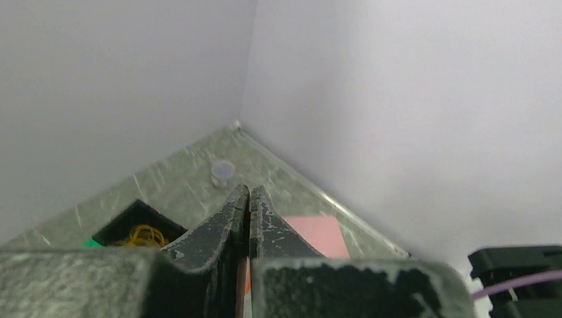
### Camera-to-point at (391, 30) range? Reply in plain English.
The depth at the point at (391, 30) is 68.4 cm.

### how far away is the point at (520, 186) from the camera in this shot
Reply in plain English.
In camera coordinates, the point at (520, 186) has a depth of 67.2 cm.

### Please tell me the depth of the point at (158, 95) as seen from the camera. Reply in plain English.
Along the camera's viewing axis, the point at (158, 95) is 78.3 cm out.

